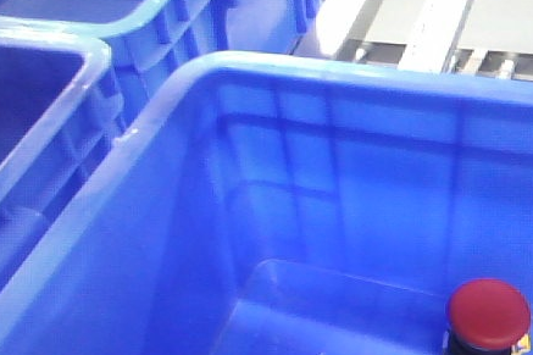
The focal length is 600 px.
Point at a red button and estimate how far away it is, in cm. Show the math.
Location: (488, 311)
Endpoints: (489, 278), (489, 349)
Span in the image = 349 - 278 = 71 px
Physical span ≈ 3.5 cm
Distance = focal length · physical span / span in the image = 600 · 3.5 / 71 = 29.6 cm
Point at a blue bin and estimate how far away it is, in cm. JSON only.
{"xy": [257, 262], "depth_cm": 39.9}
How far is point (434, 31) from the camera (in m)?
0.568
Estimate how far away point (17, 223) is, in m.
0.269
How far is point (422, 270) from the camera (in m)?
0.354
